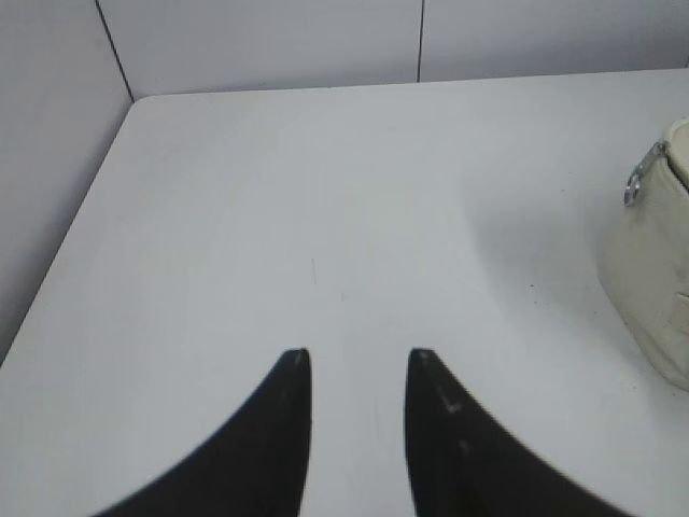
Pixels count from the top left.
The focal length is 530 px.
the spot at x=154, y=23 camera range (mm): 671
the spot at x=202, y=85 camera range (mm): 734
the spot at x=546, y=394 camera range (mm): 388
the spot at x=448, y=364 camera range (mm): 408
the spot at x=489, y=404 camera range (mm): 384
